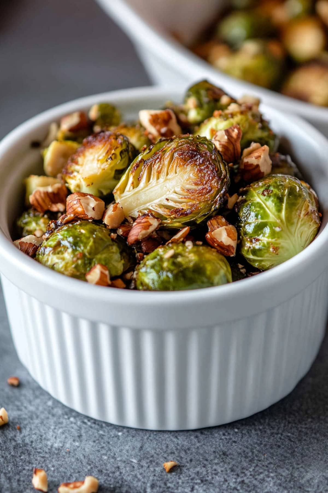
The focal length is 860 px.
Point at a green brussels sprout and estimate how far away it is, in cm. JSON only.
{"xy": [175, 182], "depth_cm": 25.9}
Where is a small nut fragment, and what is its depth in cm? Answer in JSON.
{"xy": [160, 123], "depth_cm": 29.0}
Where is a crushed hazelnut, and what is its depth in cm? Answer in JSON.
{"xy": [84, 206], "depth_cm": 26.4}
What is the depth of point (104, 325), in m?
0.247
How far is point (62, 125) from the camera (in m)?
0.306
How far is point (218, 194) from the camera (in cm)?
25.7
